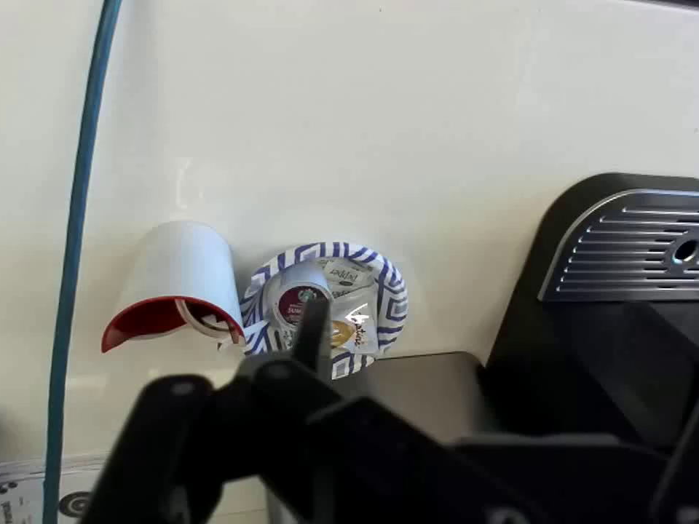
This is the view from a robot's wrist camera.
Query: Please tell me the depth of the broken mug at column 186, row 265 as seen from the camera. Round it. Spell it out.
Result: thirty-eight centimetres
Query: From the camera's point of view, is the patterned dish at column 394, row 302 more than 20 centimetres away? Write 1 for yes and 0 for no.
Result: 1
Query: Estimate how far the point at column 103, row 70 lies from the broken mug at column 186, row 265 in the physical scene. Round it. Spell it out.
Result: thirteen centimetres
Query: What depth does the camera see the point at column 571, row 448 at? Round it. Spell it out.
Result: nine centimetres
Query: How far away does the point at column 280, row 257 sit from the point where this was shot? Round it. Spell it out.
Result: forty-three centimetres
Query: I want to know how far the point at column 571, row 448 is from the patterned dish at column 394, row 302. Round it. Spell it out.
Result: thirty-seven centimetres
